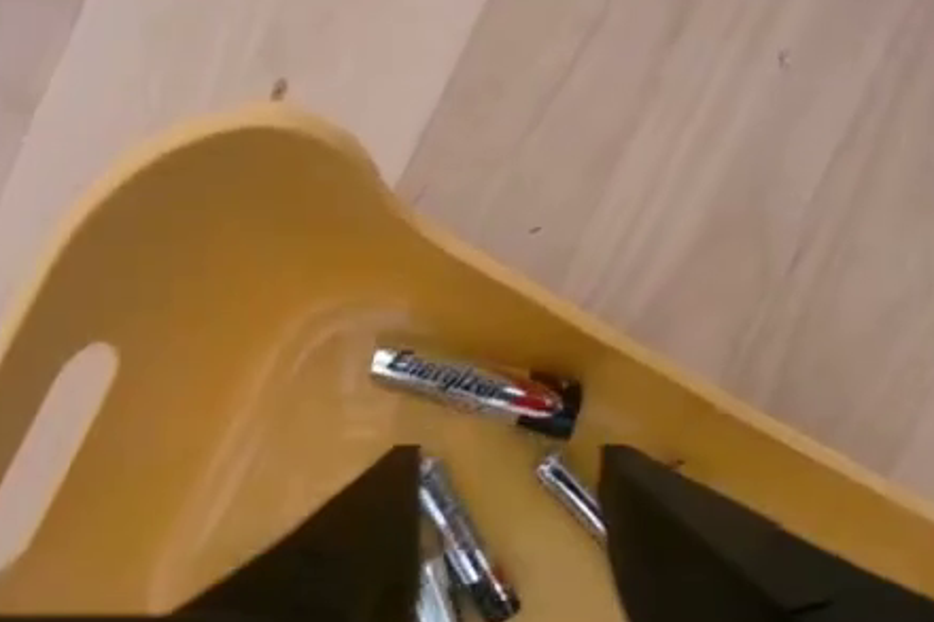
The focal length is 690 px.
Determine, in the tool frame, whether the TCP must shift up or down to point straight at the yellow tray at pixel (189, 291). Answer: up
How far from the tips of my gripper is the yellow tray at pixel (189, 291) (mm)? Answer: 69
